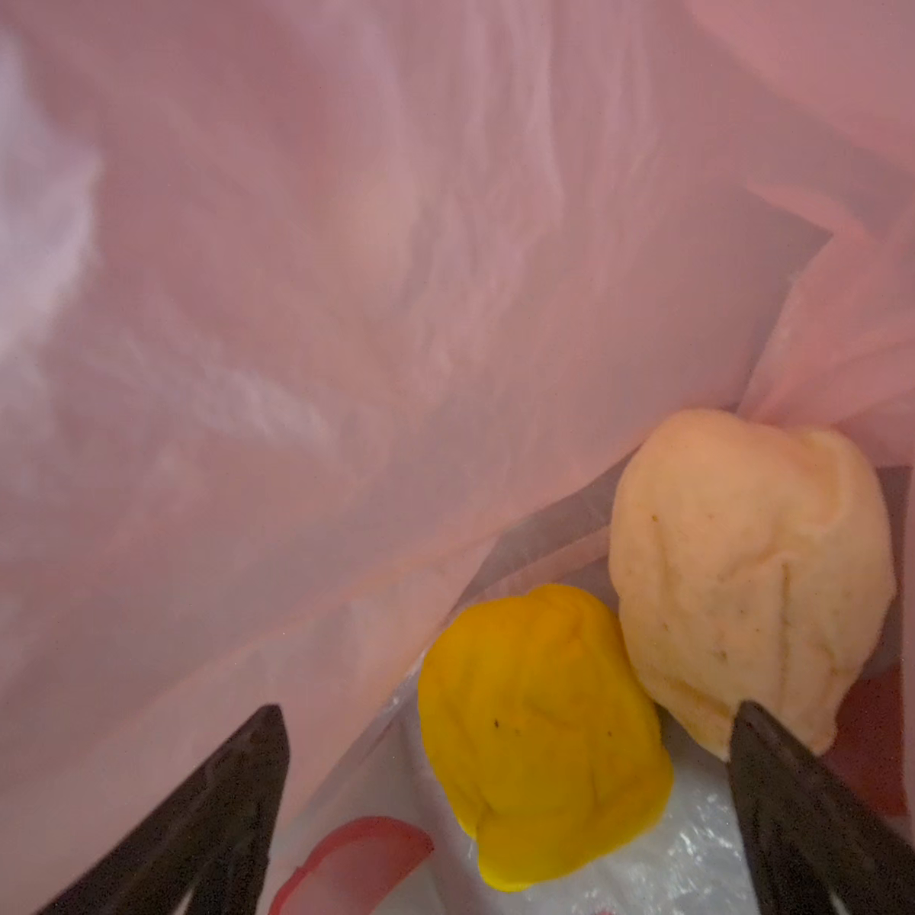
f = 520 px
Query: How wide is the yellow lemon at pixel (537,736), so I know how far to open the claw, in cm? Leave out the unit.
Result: 6.5
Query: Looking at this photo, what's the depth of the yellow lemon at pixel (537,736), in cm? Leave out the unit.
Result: 14.2
